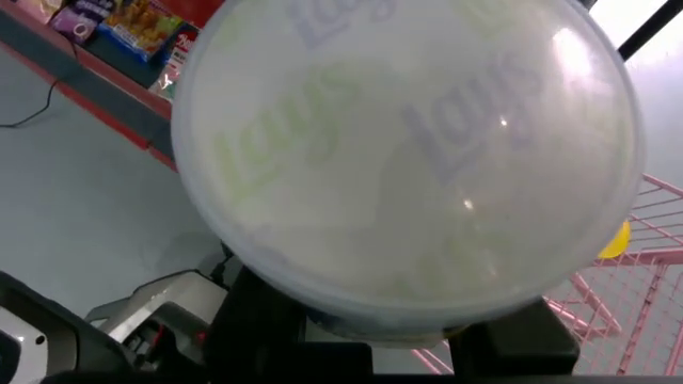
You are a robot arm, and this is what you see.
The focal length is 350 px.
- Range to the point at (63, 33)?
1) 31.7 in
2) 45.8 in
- 1
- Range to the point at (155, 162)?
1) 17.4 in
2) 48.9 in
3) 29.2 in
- 2
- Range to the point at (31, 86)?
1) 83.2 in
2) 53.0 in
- 2
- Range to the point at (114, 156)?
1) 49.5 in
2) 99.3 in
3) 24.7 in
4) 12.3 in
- 1
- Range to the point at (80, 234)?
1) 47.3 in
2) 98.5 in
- 1
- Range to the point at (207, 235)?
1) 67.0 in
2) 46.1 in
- 2
